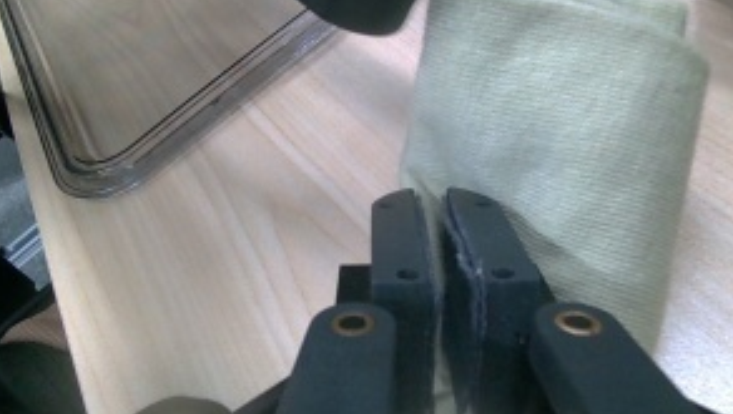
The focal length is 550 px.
What is the depth value of pixel (199, 272), in centimetres? 15.6 cm.
What is the depth value of pixel (136, 156), in centimetres? 18.5 cm.
What is the depth value of pixel (335, 181), in centimetres? 15.6 cm.
What is the depth value of pixel (558, 23), in centimetres? 8.2 cm.
